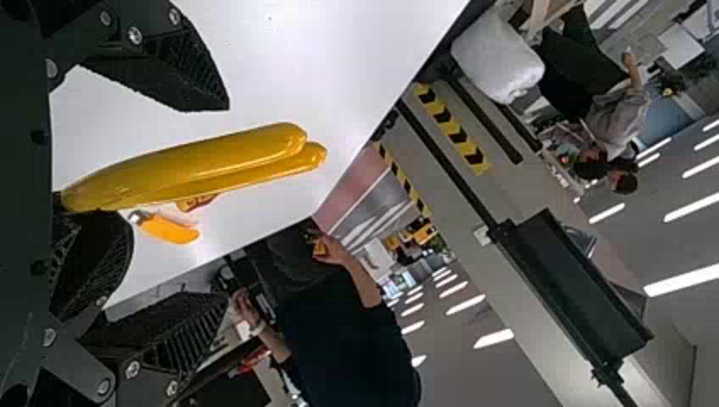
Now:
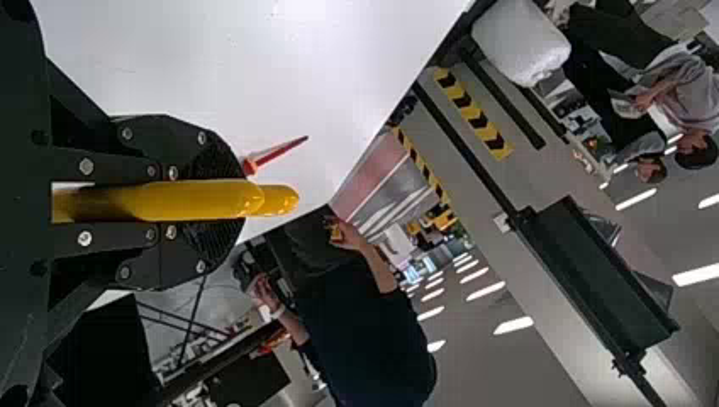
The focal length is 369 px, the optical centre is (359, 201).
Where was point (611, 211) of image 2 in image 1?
[585, 224]
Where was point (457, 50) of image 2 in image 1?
[436, 67]
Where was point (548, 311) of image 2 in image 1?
[528, 324]
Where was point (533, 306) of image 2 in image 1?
[513, 319]
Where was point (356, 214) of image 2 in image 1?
[337, 229]
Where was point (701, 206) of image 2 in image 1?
[666, 219]
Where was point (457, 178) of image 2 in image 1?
[438, 193]
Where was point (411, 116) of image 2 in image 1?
[392, 130]
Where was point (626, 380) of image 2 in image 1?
[605, 390]
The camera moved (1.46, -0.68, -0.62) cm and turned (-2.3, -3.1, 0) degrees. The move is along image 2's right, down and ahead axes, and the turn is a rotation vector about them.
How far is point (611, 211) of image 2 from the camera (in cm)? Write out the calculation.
In image 1: (585, 224)
Lens distortion: small
Without the rotation = (585, 224) rotated by (2.3, 3.1, 0) degrees = (613, 210)
Parallax in x = 613 − 611 = 2 px, too small to triangulate
Estimated depth ≈ 260.1 cm
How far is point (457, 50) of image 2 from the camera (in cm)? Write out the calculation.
In image 1: (436, 67)
Lens distortion: small
Without the rotation = (436, 67) rotated by (2.3, 3.1, 0) degrees = (458, 48)
Parallax in y = 48 − 50 = -2 px, too small to triangulate
Estimated depth ≈ 245.7 cm
